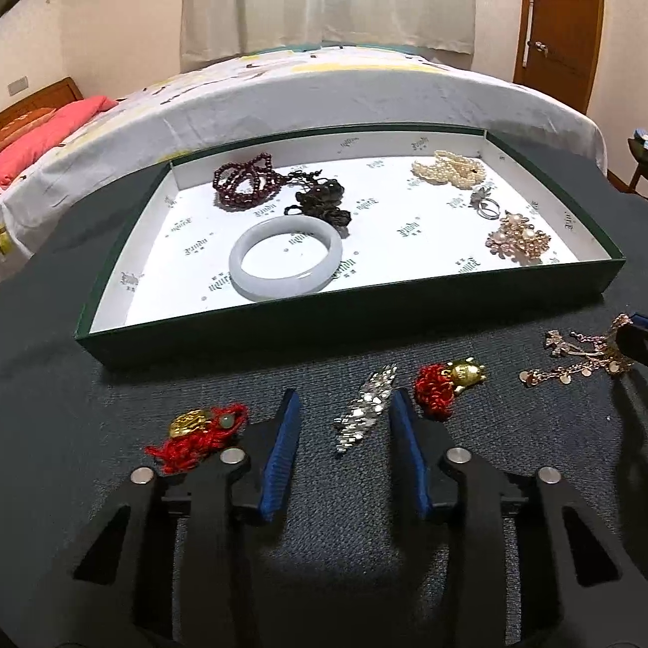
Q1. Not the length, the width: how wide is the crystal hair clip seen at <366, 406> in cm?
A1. 1.4 centimeters

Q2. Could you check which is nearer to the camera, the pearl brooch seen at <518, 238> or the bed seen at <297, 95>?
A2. The pearl brooch

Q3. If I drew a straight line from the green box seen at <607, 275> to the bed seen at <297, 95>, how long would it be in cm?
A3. 43.8 centimeters

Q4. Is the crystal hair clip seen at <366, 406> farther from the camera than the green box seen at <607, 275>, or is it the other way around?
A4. The green box

